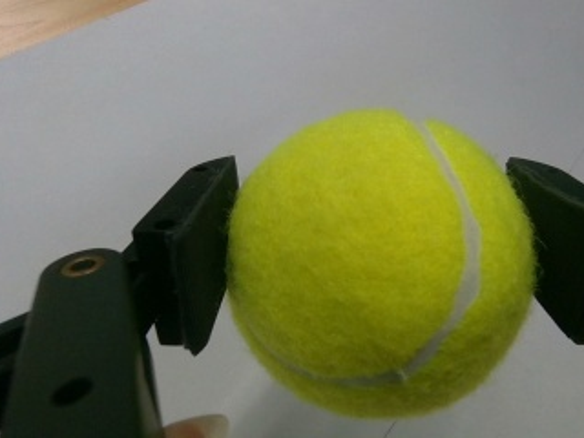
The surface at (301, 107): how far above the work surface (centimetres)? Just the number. 0.0
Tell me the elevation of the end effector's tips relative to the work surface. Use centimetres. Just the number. 8.9
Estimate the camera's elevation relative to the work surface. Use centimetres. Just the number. 17.7
